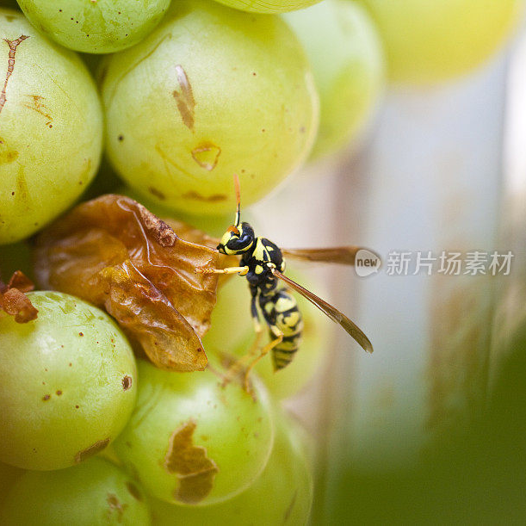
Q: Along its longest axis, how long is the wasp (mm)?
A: approx. 21 mm
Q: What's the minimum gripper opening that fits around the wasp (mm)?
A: approx. 12 mm
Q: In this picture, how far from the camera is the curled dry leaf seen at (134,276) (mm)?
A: approx. 81 mm
